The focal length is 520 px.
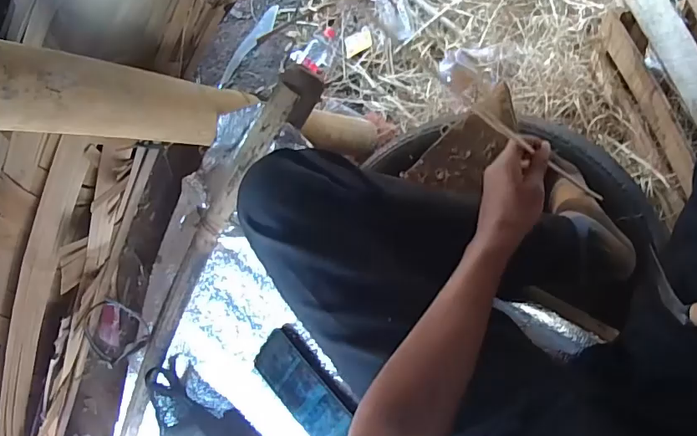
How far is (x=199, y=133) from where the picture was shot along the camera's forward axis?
66.8 cm

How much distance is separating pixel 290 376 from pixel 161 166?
41.4cm

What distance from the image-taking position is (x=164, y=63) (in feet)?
2.12

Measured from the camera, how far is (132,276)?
0.87 metres

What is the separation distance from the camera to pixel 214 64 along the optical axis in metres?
1.49

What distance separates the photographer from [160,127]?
2.017ft

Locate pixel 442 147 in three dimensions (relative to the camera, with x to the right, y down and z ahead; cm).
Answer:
(13.5, -10.2, 72.9)

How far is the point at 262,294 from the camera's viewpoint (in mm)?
714

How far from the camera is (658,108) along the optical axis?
0.71 metres

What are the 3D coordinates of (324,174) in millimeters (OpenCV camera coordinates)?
(-24, -41, 499)

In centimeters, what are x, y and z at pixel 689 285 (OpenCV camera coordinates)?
(32.5, 7.0, 41.6)

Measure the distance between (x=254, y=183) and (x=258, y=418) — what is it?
393mm

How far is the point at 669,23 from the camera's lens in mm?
687

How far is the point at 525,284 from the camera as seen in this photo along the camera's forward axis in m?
0.62
